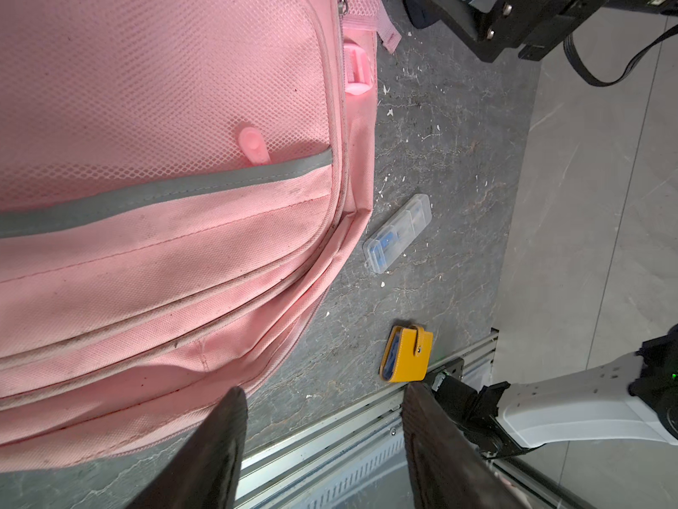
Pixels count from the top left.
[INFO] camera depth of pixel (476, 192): 533 mm
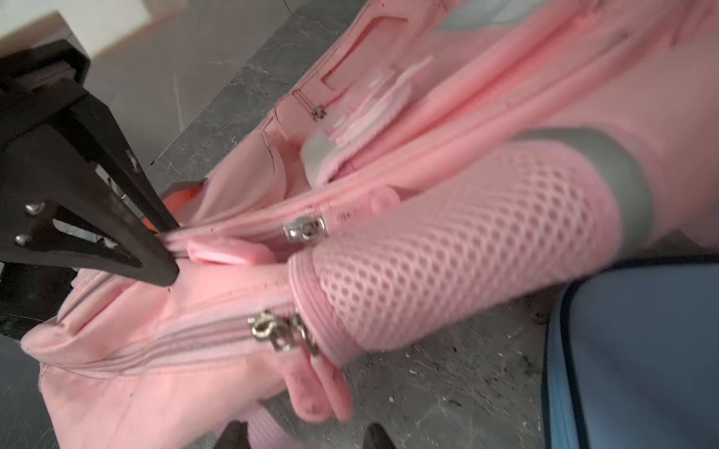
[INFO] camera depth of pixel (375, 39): 316 mm
